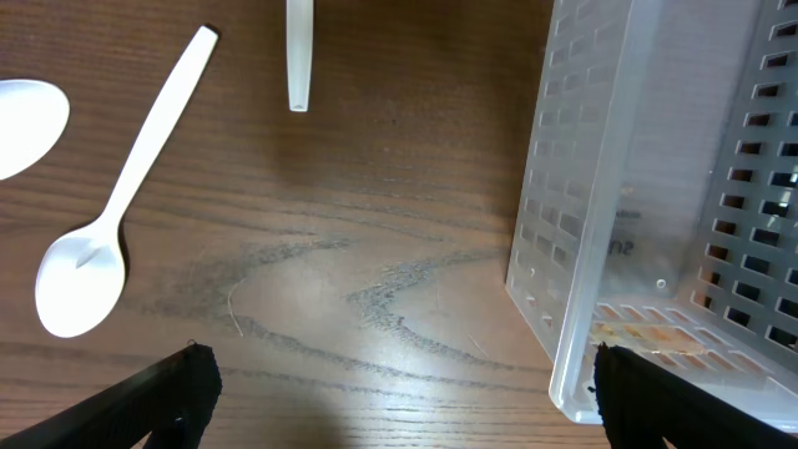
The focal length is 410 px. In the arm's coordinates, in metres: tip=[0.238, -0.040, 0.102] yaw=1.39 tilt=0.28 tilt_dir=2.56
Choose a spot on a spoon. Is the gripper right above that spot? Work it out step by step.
Spoon: pixel (34, 104)
Spot straight below the gripper: (375, 247)
Offset right in the image ≈ -0.150 m
Offset up in the image ≈ 0.068 m
Image right, in the arm's axes = (cos(yaw), sin(yaw)) = (cos(1.39), sin(1.39)) = (0.180, 0.984)
Image up, in the arm's axes = (-sin(yaw), cos(yaw)) = (-0.984, 0.180)
Move = offset right × image right + offset up × image up = -0.150 × (0.180, 0.984) + 0.068 × (-0.984, 0.180) = (-0.094, -0.135) m
Goal = tip + move = (0.238, -0.040) + (-0.094, -0.135) = (0.144, -0.175) m
Length of the move = √((-0.094)² + (-0.135)²) = 0.165 m
Lined up (within 0.02 m)? 0.165 ≥ 0.02, so no
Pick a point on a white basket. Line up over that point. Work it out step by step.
White basket: pixel (655, 260)
Spot straight below the gripper: (375, 247)
Offset right in the image ≈ 0.155 m
Offset up in the image ≈ -0.009 m
Image right, in the arm's axes = (cos(yaw), sin(yaw)) = (cos(1.39), sin(1.39)) = (0.180, 0.984)
Image up, in the arm's axes = (-sin(yaw), cos(yaw)) = (-0.984, 0.180)
Move = offset right × image right + offset up × image up = 0.155 × (0.180, 0.984) + (-0.009) × (-0.984, 0.180) = (0.037, 0.151) m
Goal = tip + move = (0.238, -0.040) + (0.037, 0.151) = (0.275, 0.111) m
Length of the move = √(0.037² + 0.151²) = 0.155 m
Lined up already (within 0.02 m)? 0.155 ≥ 0.02, so no
